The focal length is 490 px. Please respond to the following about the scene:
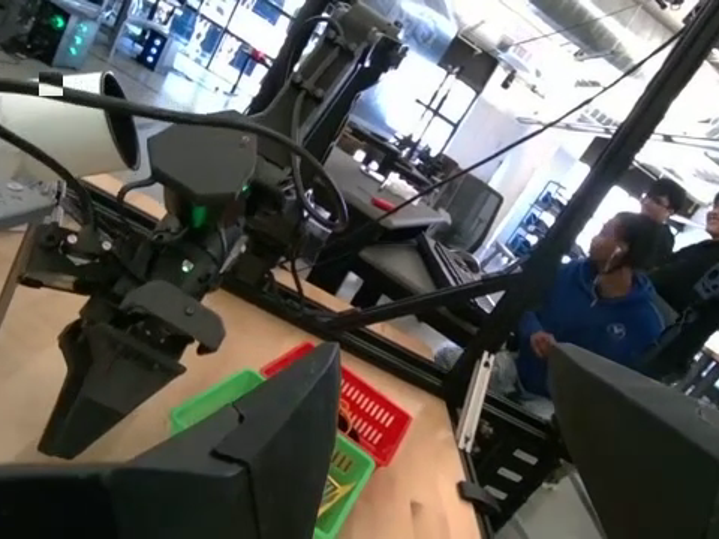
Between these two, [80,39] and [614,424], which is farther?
[80,39]

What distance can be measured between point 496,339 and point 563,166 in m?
4.05

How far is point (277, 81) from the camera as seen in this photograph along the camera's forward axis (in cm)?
112.3

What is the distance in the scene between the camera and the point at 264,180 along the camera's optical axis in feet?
1.35

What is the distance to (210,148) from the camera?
32.5cm

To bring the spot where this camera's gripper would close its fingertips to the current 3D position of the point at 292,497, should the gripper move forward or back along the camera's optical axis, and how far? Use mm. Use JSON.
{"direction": "back", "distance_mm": 33}

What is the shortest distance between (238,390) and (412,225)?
79.8cm

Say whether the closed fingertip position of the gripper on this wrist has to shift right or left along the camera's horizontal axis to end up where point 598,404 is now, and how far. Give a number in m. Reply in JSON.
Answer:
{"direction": "right", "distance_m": 0.022}

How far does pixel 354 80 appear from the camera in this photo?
20.13 inches

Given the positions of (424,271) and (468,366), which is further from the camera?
(424,271)

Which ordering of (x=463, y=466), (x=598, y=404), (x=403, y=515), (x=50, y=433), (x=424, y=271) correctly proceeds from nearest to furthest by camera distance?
(x=598, y=404) < (x=50, y=433) < (x=403, y=515) < (x=463, y=466) < (x=424, y=271)

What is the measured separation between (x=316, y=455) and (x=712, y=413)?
0.06m

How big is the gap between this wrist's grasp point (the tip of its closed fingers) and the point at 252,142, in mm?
273

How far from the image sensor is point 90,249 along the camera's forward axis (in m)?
0.32

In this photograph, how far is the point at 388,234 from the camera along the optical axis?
113.5cm

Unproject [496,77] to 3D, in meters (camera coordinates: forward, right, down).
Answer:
(4.636, 1.341, -1.880)

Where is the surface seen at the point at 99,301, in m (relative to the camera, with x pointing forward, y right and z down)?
(0.332, -0.169, 0.021)

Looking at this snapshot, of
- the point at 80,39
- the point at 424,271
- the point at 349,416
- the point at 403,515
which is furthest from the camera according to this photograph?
the point at 80,39

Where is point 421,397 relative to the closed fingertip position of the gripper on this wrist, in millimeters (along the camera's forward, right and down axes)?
(628, 76, 176)

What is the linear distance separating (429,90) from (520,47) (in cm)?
100.7

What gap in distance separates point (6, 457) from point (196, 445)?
369 mm

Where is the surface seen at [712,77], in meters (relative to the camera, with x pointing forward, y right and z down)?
(3.492, 2.719, -1.490)

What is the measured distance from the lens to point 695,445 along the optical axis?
5.8 cm

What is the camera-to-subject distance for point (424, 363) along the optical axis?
79.6 centimetres

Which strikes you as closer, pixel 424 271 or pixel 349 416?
pixel 349 416

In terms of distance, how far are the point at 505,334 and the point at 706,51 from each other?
18.52 inches

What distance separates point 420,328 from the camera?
0.96 m
